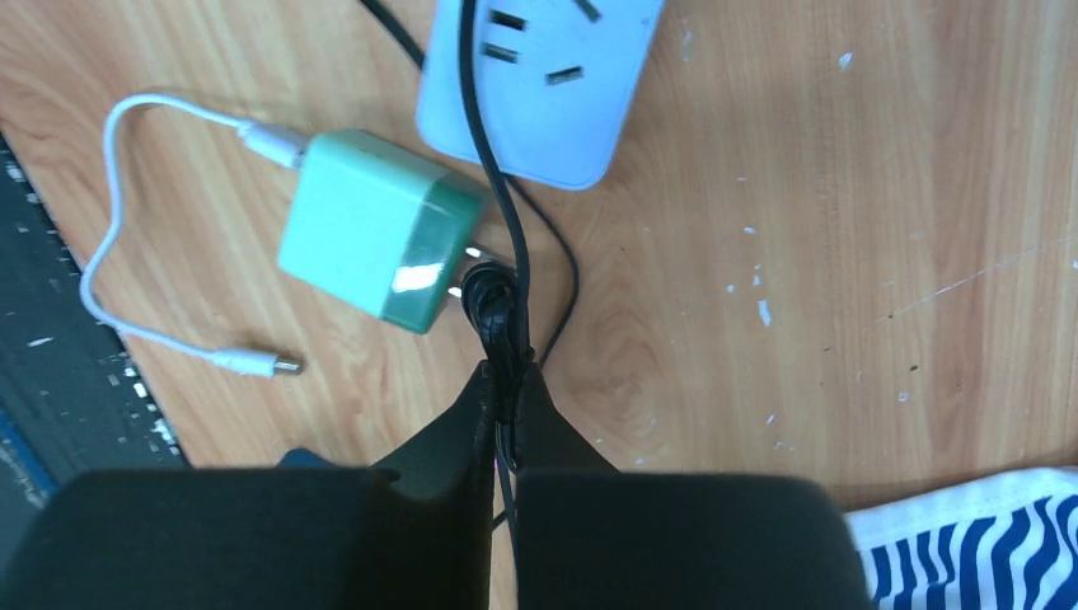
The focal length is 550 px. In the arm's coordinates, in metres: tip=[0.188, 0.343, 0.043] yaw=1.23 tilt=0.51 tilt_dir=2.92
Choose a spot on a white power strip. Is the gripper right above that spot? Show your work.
White power strip: pixel (559, 47)
Where the gripper would land: (520, 334)
Error right in the image ≈ 0.012 m
Error up in the image ≈ 0.081 m
Image right, in the arm's axes = (cos(yaw), sin(yaw)) = (cos(1.23), sin(1.23)) = (0.334, 0.942)
Image up, in the arm's axes = (-sin(yaw), cos(yaw)) = (-0.942, 0.334)
Move = error right × image right + error up × image up = 0.012 × (0.334, 0.942) + 0.081 × (-0.942, 0.334) = (-0.072, 0.038) m
Goal = tip + move = (0.188, 0.343) + (-0.072, 0.038) = (0.116, 0.381) m
Length of the move = √((-0.072)² + 0.038²) = 0.081 m
Lined up (within 0.02 m)? 0.081 ≥ 0.02, so no
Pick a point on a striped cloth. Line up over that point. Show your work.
Striped cloth: pixel (971, 545)
Where the gripper would land: (520, 334)
Error right in the image ≈ 0.152 m
Error up in the image ≈ -0.068 m
Image right, in the arm's axes = (cos(yaw), sin(yaw)) = (cos(1.23), sin(1.23)) = (0.334, 0.942)
Image up, in the arm's axes = (-sin(yaw), cos(yaw)) = (-0.942, 0.334)
Move = error right × image right + error up × image up = 0.152 × (0.334, 0.942) + (-0.068) × (-0.942, 0.334) = (0.115, 0.120) m
Goal = tip + move = (0.188, 0.343) + (0.115, 0.120) = (0.303, 0.463) m
Length of the move = √(0.115² + 0.120²) = 0.166 m
Lined up before the move (within 0.02 m)? 0.166 ≥ 0.02, so no
